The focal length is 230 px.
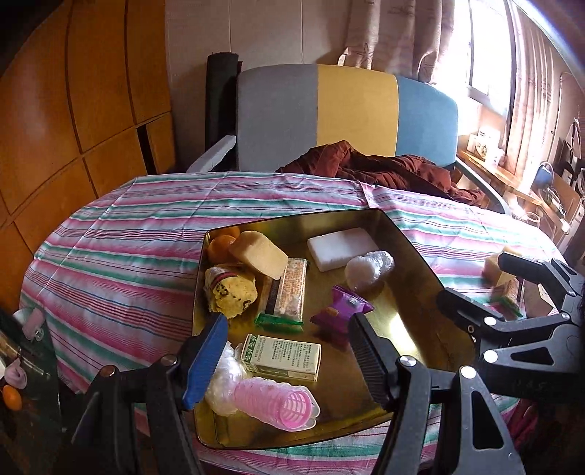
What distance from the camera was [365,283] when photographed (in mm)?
266

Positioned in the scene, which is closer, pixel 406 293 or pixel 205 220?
pixel 406 293

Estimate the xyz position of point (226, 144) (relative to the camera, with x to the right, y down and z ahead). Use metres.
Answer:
(-0.259, -0.469, 0.842)

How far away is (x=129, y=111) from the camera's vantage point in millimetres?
697

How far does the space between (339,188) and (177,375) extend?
48.6 cm

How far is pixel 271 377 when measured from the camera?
0.651ft

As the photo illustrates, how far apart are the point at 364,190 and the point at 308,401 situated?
0.45m

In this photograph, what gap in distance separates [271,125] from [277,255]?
2.856ft

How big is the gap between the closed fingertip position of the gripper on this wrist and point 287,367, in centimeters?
8.0

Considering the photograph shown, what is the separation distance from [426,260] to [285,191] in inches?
12.54

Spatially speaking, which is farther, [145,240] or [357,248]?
[145,240]

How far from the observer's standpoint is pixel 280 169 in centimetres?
63.6

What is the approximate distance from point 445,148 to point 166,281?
1.25 m

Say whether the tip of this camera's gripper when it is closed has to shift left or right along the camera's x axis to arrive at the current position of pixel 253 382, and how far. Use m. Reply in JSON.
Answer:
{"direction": "left", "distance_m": 0.027}

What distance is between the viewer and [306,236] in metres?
0.34

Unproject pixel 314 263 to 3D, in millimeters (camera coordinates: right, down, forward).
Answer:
(39, 12, 320)

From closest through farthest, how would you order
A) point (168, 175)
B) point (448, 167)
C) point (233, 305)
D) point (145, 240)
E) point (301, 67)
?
1. point (233, 305)
2. point (145, 240)
3. point (168, 175)
4. point (301, 67)
5. point (448, 167)

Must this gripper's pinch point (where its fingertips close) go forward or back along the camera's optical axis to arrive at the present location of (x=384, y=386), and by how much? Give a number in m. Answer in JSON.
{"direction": "back", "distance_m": 0.064}

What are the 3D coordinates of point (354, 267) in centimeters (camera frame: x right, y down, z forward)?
(8.4, 1.5, 27.4)

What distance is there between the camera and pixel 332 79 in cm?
75.8

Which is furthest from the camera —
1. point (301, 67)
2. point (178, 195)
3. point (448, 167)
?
point (448, 167)

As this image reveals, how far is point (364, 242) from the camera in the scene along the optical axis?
320mm

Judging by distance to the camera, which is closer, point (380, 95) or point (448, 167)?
point (380, 95)

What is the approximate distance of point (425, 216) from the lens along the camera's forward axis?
16.37 inches

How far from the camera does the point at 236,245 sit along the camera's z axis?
255 millimetres

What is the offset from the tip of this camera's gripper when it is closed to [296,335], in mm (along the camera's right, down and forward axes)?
(11, 57, 112)

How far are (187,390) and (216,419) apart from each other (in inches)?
6.19
